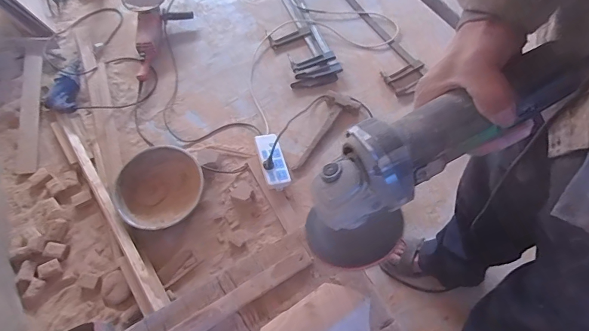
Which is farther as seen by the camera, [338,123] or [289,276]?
[338,123]

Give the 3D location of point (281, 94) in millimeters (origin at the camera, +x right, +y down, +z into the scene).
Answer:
(-47, -259, 1426)

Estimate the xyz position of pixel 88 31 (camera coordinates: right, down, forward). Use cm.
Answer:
(-84.7, -55.0, 160.7)

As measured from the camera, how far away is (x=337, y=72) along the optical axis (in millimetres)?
1460

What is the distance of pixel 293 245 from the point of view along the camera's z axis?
473 millimetres

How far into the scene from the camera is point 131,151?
4.448 feet

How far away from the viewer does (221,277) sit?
0.462 m

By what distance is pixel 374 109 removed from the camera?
4.615 ft

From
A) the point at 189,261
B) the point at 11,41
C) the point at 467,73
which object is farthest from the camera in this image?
the point at 11,41

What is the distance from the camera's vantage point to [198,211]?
1235 millimetres

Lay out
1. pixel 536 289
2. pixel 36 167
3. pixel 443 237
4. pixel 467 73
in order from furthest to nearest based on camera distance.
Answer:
pixel 36 167 → pixel 443 237 → pixel 536 289 → pixel 467 73

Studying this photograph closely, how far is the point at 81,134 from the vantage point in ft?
4.499

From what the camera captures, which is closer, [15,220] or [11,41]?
[15,220]

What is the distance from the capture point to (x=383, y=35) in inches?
60.90

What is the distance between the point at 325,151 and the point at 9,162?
42.17 inches

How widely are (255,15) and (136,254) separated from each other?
1.052m

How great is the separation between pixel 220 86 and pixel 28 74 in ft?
2.401

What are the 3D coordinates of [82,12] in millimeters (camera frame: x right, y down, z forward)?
(-898, -645, 1650)

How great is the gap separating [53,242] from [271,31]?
1072mm

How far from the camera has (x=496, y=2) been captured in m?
0.329

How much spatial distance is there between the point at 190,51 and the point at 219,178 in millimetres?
590

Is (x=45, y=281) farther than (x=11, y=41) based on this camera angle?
No

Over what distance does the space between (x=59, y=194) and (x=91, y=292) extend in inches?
14.02
